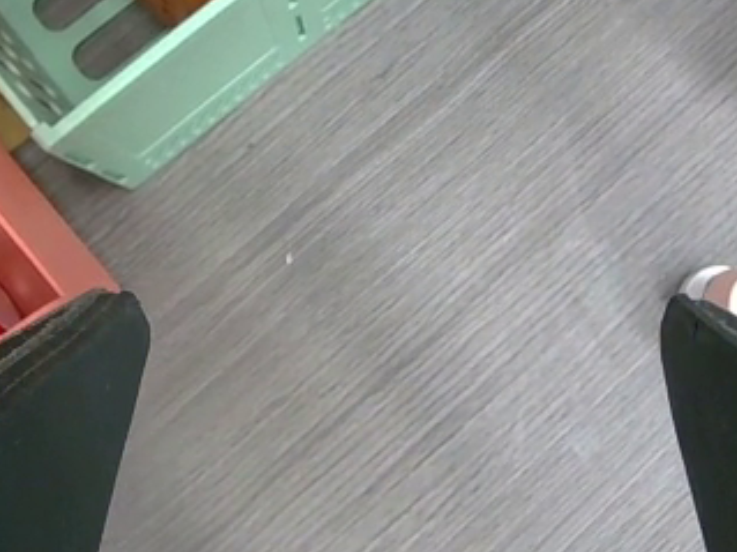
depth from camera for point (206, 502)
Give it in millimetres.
329
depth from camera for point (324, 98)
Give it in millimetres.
333
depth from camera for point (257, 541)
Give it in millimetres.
329
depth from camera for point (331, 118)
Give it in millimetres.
333
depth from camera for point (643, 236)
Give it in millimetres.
330
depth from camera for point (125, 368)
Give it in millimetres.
146
